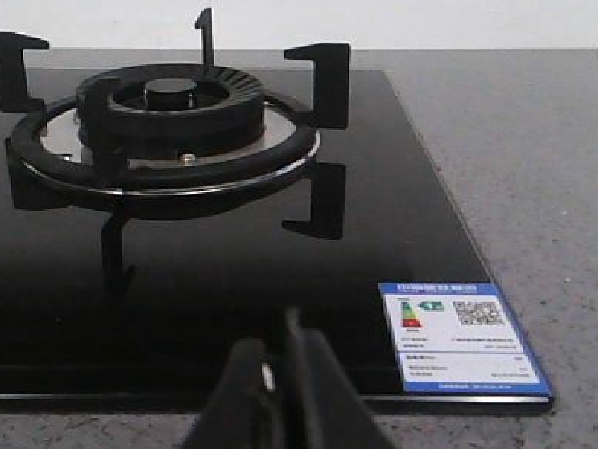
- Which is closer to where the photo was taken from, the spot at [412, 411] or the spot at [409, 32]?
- The spot at [412, 411].
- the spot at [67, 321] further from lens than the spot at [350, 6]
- No.
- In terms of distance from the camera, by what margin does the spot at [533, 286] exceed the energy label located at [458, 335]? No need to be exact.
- 46 mm.
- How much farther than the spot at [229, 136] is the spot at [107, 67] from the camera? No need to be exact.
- 206 mm.
